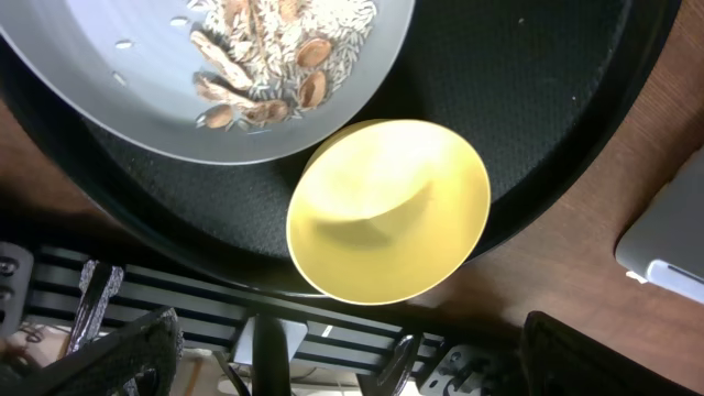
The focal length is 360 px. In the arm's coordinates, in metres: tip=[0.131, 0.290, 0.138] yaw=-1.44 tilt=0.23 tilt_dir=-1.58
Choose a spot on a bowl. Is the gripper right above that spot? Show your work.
Bowl: pixel (392, 198)
Going straight down, the gripper lands at: (304, 176)
Gap right in the image ≈ 0.064 m
Gap up in the image ≈ -0.040 m
Image right, in the arm's axes = (cos(yaw), sin(yaw)) = (cos(-1.44), sin(-1.44)) = (0.130, -0.991)
Image up, in the arm's axes = (-sin(yaw), cos(yaw)) = (0.991, 0.130)
Move = gap right * image right + gap up * image up = 0.064 * (0.130, -0.991) + (-0.040) * (0.991, 0.130) = (-0.031, -0.069) m
Target = tip + move = (0.131, 0.290) + (-0.031, -0.069) = (0.100, 0.221) m
Distance to move = sqrt((-0.031)^2 + (-0.069)^2) = 0.076 m
Lined up (within 0.02 m)? 0.076 >= 0.02, so no
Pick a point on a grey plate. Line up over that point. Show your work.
Grey plate: pixel (64, 33)
Going straight down, the gripper lands at: (304, 176)
Gap right in the image ≈ -0.105 m
Gap up in the image ≈ 0.067 m
Image right, in the arm's axes = (cos(yaw), sin(yaw)) = (cos(-1.44), sin(-1.44)) = (0.130, -0.991)
Image up, in the arm's axes = (-sin(yaw), cos(yaw)) = (0.991, 0.130)
Move = gap right * image right + gap up * image up = -0.105 * (0.130, -0.991) + 0.067 * (0.991, 0.130) = (0.053, 0.113) m
Target = tip + move = (0.131, 0.290) + (0.053, 0.113) = (0.184, 0.403) m
Distance to move = sqrt(0.053^2 + 0.113^2) = 0.125 m
Lined up to begin with (within 0.02 m)? 0.125 >= 0.02, so no
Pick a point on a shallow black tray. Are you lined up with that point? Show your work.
Shallow black tray: pixel (519, 70)
Going straight down, the gripper lands at: (304, 176)
Gap right in the image ≈ 0.147 m
Gap up in the image ≈ 0.045 m
Image right, in the arm's axes = (cos(yaw), sin(yaw)) = (cos(-1.44), sin(-1.44)) = (0.130, -0.991)
Image up, in the arm's axes = (-sin(yaw), cos(yaw)) = (0.991, 0.130)
Move = gap right * image right + gap up * image up = 0.147 * (0.130, -0.991) + 0.045 * (0.991, 0.130) = (0.064, -0.140) m
Target = tip + move = (0.131, 0.290) + (0.064, -0.140) = (0.195, 0.150) m
Distance to move = sqrt(0.064^2 + (-0.140)^2) = 0.154 m
Lined up (within 0.02 m)? 0.154 >= 0.02, so no
